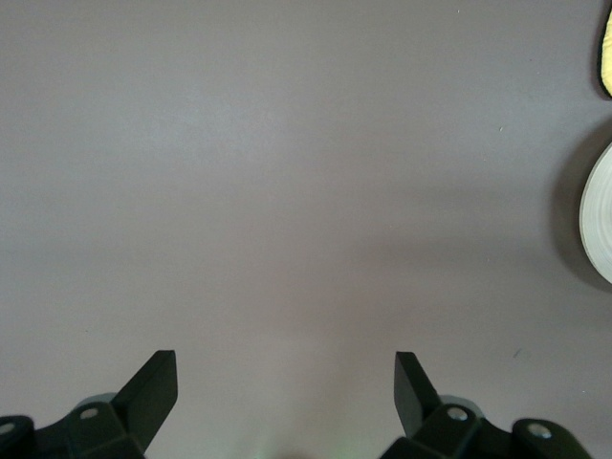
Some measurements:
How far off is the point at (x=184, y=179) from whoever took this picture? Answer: Roughly 60.2cm
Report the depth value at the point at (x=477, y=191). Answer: Roughly 58.1cm
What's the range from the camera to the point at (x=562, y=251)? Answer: Roughly 59.4cm
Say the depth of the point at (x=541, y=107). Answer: Roughly 55.0cm
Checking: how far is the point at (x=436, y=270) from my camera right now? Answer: Roughly 61.1cm
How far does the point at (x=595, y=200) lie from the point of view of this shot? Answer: Roughly 53.9cm
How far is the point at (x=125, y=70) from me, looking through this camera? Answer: Roughly 57.3cm
